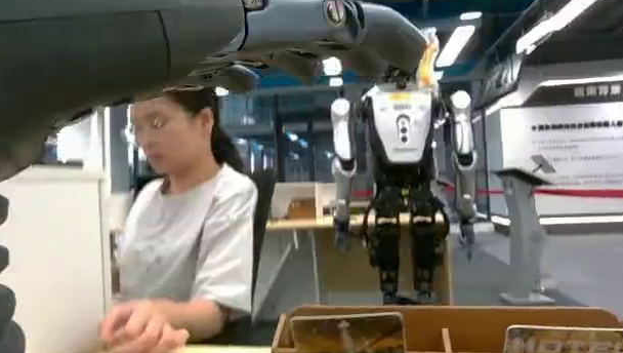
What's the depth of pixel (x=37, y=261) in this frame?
50.5 cm.
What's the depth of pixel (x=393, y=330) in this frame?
20.5 cm.
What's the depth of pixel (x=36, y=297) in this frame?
50.0 cm.
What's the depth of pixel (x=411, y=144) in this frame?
208.4 cm.
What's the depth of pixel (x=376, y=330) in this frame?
20.6 cm.
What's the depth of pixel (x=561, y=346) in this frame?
19.1 cm.
